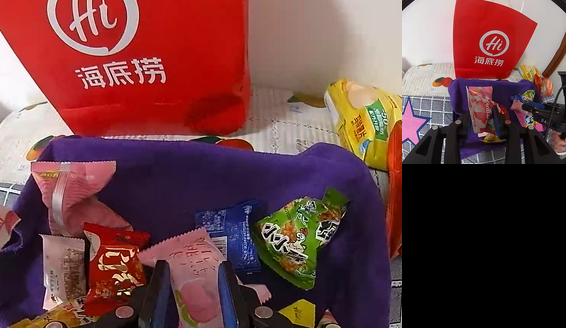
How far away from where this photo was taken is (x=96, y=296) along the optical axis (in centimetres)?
13.3

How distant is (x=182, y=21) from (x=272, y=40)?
6.18 inches

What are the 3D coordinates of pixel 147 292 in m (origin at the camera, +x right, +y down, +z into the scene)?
(-0.022, 0.051, 0.083)

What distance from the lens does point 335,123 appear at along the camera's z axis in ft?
0.786

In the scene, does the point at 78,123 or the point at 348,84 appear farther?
the point at 78,123

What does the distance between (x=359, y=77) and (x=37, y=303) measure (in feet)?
1.545

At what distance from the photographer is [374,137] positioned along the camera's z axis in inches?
7.09

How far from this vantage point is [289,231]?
0.144 metres

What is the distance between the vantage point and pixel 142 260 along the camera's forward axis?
0.158m

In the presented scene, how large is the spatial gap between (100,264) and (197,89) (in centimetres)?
16.2

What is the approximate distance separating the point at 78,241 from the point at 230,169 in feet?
0.453

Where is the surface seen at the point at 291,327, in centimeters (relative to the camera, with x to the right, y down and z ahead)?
(3.2, 5.4, 6.1)

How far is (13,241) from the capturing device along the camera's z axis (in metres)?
0.167

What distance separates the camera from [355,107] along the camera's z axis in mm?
203

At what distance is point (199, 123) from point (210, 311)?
0.176 m

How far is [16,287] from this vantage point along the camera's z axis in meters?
0.158

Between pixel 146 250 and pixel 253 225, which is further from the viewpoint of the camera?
pixel 253 225

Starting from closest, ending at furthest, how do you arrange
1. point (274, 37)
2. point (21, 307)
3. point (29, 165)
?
1. point (21, 307)
2. point (274, 37)
3. point (29, 165)

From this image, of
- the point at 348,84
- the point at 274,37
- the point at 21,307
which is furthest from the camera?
the point at 274,37

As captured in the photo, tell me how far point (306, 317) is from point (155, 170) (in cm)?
17.6

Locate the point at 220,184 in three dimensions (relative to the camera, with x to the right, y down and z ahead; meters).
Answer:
(0.017, 0.017, 0.201)

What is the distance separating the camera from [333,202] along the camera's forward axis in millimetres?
130

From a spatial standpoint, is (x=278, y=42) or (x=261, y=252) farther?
(x=278, y=42)
